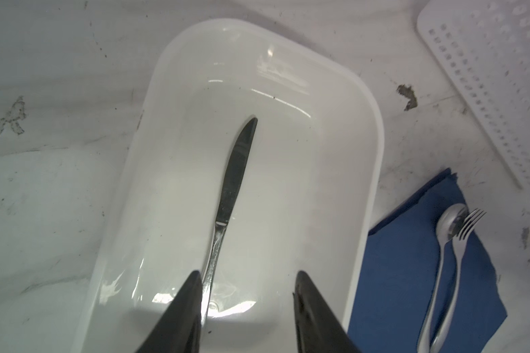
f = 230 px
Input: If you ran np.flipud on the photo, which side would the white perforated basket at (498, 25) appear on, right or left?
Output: right
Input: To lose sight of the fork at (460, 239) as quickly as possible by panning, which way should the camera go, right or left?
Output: left
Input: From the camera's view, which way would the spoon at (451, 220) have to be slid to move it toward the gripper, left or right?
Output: left
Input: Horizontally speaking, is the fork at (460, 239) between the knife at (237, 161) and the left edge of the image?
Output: no
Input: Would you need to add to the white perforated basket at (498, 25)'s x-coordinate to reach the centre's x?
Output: no
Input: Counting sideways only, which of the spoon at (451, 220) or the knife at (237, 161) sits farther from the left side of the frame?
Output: the spoon
